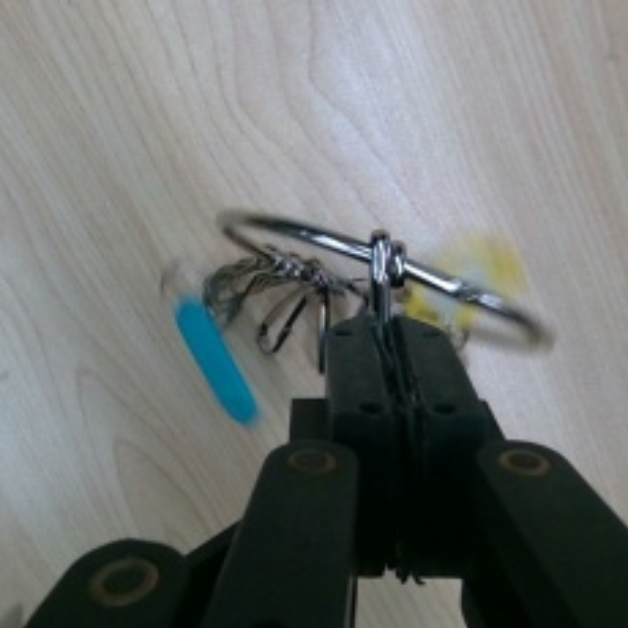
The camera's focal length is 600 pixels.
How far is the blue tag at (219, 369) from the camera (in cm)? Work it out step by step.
True span ≈ 5.0 cm
Opposite edges: (183, 297), (247, 424)
Apparent span = sqrt((247 - 183)^2 + (424 - 297)^2) = 142 px
Distance = focal length * true span / apparent span = 600 * 5.0 / 142 = 21.1 cm
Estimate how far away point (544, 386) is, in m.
0.218
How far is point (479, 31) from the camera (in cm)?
19.7
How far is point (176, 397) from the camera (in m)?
0.210
